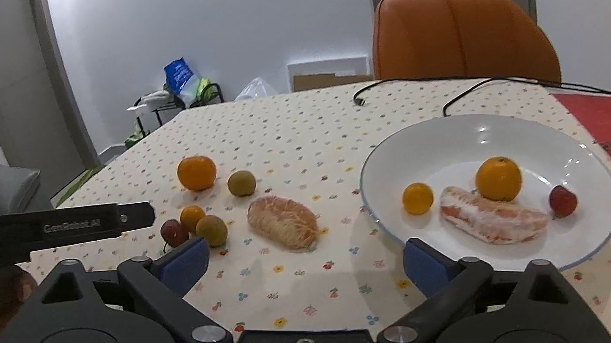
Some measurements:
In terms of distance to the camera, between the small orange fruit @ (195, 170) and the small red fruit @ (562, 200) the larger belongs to the small orange fruit.
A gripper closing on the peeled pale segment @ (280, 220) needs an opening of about 3.5 cm.
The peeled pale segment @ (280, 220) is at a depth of 25.5 cm.
